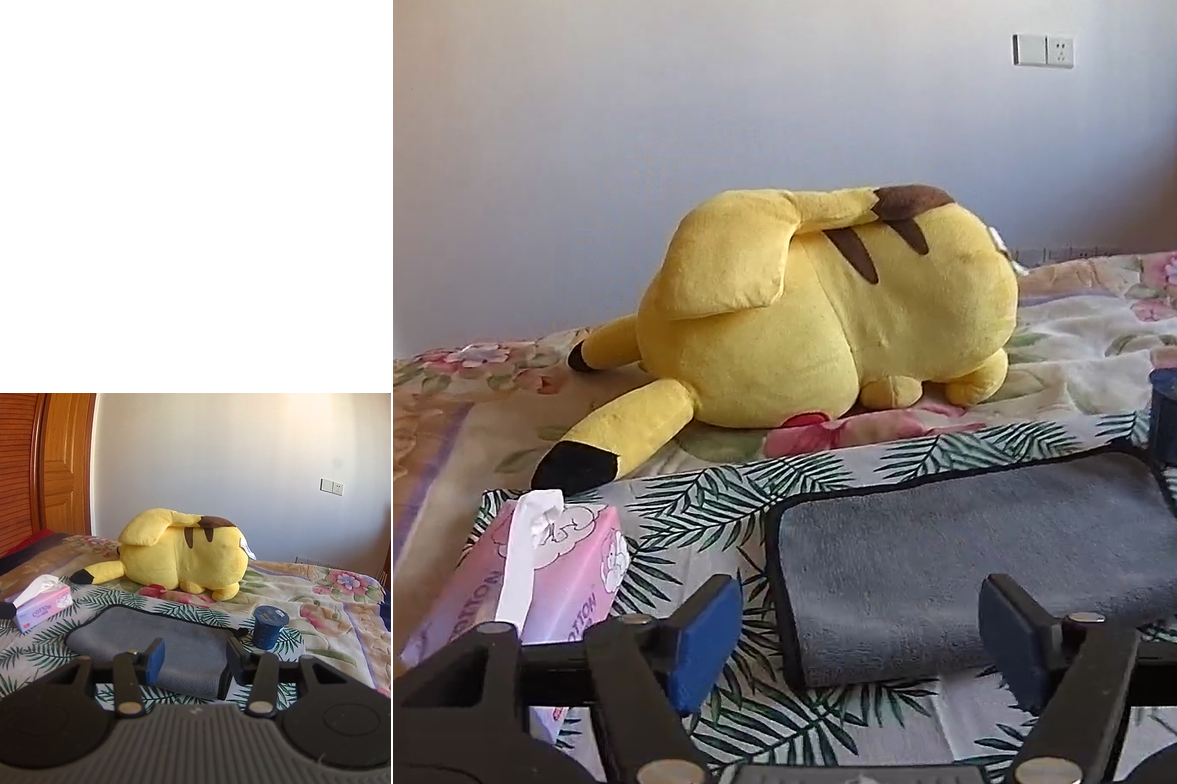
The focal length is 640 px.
(1) Compute the depth of point (1064, 40) in camera coordinates. (Unit: m)
Solution: The depth is 1.40 m.
(2) What is the distance between the camera and point (571, 557) (m)?
Solution: Somewhere near 0.36 m.
(3) I want to know how far point (754, 29) is from the camera. (Unit: m)
Solution: Approximately 1.39 m.
(4) Which one is deeper in the image, point (1021, 254) or point (617, 479)?
Solution: Point (1021, 254).
(5) How far into the scene is point (1072, 21), counting from the camera (m)?
Solution: Point (1072, 21) sits about 1.37 m away.
(6) Let me check the distance from point (1021, 254) to point (754, 29). (Unit: m)
Solution: The distance is about 0.94 m.
(7) What's the distance from my viewpoint to point (619, 348) (m)?
Solution: Its depth is about 0.73 m.
